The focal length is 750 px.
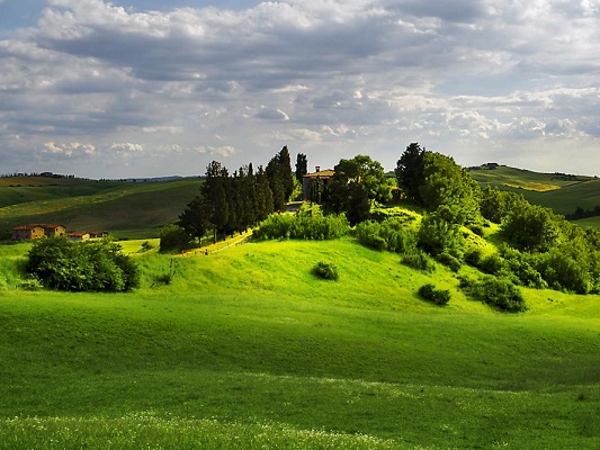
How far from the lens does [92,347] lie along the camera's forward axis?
35372 millimetres

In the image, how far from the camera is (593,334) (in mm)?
52061

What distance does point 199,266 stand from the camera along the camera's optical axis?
59.0 m

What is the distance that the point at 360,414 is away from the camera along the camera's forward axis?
83.5 ft

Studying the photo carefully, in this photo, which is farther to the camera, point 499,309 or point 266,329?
point 499,309

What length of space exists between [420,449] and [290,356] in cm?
2006

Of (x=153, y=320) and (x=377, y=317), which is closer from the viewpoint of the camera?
(x=153, y=320)

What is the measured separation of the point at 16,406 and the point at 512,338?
33218 millimetres

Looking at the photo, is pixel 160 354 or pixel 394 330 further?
pixel 394 330

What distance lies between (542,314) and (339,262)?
64.1 feet

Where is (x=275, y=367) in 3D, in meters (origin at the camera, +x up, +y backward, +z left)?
(-6.76, -35.96, 1.11)

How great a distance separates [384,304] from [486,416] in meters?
36.2

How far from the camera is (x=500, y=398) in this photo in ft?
94.8

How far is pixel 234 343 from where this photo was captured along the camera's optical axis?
39.0m

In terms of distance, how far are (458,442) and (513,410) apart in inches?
218

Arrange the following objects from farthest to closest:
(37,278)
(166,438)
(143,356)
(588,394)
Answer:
(37,278), (143,356), (588,394), (166,438)

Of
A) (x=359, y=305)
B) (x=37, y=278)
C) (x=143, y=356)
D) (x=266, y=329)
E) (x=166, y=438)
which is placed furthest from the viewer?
(x=359, y=305)

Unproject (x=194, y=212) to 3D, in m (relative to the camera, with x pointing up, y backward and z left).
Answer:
(1.21, -73.10, 9.86)

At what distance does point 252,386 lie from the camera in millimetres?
29210

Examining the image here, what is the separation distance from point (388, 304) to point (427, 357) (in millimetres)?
21446

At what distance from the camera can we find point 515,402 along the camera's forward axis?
28306mm

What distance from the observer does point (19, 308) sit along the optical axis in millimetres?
38533

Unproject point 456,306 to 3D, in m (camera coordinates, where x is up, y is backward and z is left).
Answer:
(-7.44, -66.92, -14.23)
